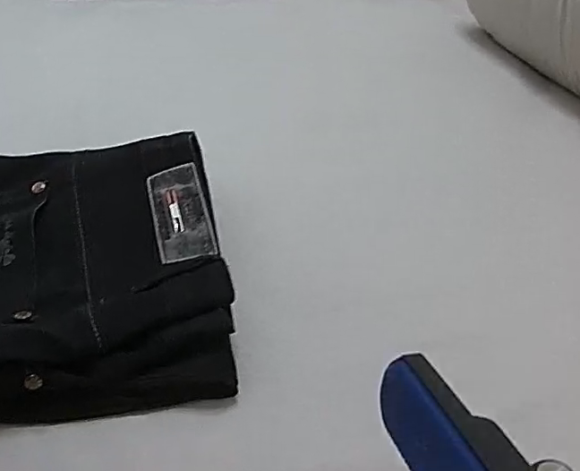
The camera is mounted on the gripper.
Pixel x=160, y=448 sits 27.6 cm from the camera.
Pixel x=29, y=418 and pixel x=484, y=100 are 60.4 cm apart.
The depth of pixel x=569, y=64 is 59.0 cm.
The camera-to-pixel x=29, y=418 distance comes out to 26.5 cm.
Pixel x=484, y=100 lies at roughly 64.9 cm from the camera.
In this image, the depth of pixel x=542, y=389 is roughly 35.0 cm.
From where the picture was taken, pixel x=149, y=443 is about 27.7 cm away.
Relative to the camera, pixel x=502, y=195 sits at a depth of 51.2 cm.
